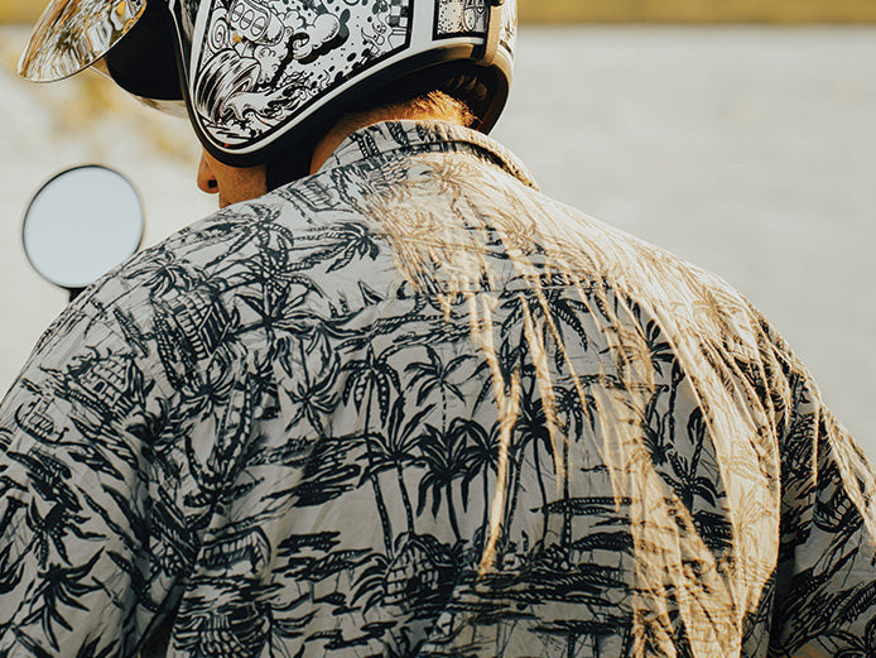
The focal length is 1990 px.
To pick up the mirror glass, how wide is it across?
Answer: ~0.12m
